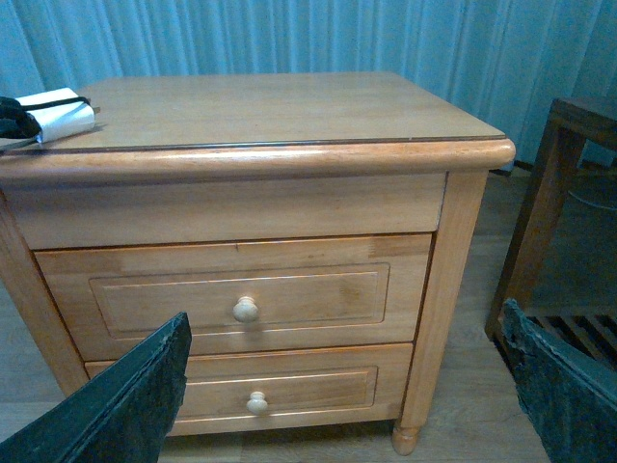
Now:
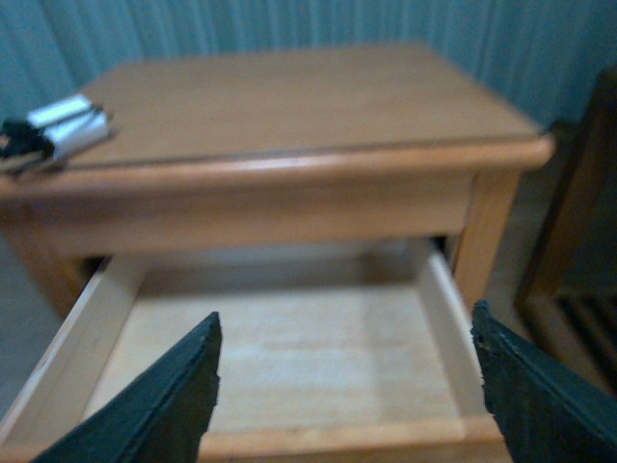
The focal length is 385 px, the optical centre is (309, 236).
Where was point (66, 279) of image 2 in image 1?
[36, 272]
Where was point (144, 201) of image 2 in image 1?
[126, 188]
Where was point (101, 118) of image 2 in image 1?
[88, 109]
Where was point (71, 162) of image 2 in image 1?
[56, 146]
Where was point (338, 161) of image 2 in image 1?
[320, 152]
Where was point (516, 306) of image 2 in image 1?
[487, 327]
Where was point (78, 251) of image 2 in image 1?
[53, 241]
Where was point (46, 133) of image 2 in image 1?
[34, 114]
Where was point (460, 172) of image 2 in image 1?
[433, 168]
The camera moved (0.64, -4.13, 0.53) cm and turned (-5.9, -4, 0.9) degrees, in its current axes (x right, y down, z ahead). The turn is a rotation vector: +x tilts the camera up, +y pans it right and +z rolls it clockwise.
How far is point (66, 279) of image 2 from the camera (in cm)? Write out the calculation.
In image 1: (36, 272)
Lens distortion: small
With the camera's turn undone = (36, 272) rotated by (5.9, 4, -0.9) degrees = (76, 235)
Shift in y = 235 - 279 = -44 px
Pixels from centre = 235 - 236 = -1 px
Depth = (focal length * move down - pixels from centre * move ahead) / shift = (385 * (-4.13) - (-1) * 0.53) / (-44) = (-1590.05 - (-0.53)) / (-44) = -1589.52 / (-44) = 36.1 cm
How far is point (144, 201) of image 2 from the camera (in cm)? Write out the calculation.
In image 1: (126, 188)
Lens distortion: small
With the camera's turn undone = (126, 188) rotated by (5.9, 4, -0.9) degrees = (154, 152)
Shift in y = 152 - 201 = -49 px
Pixels from centre = 152 - 236 = -84 px
Depth = (focal length * move down - pixels from centre * move ahead) / shift = (385 * (-4.13) - (-84) * 0.53) / (-49) = (-1590.05 - (-44.52)) / (-49) = -1545.53 / (-49) = 31.5 cm
